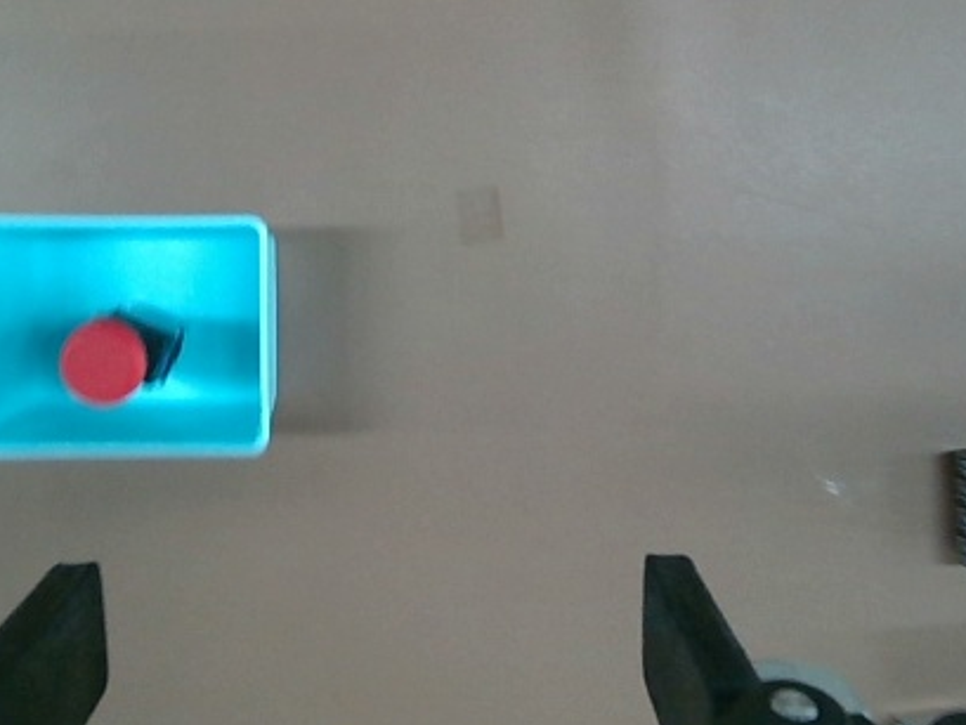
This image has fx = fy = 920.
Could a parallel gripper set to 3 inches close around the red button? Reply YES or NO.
YES
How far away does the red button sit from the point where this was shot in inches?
16 inches
